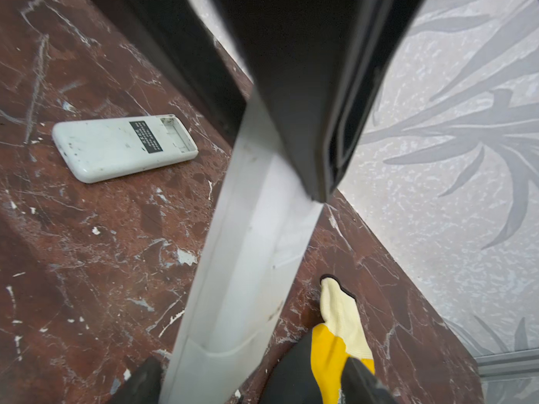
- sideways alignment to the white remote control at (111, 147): Left: 12 cm
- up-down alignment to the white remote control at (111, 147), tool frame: Up: 4 cm
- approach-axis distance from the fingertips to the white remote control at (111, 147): 18 cm
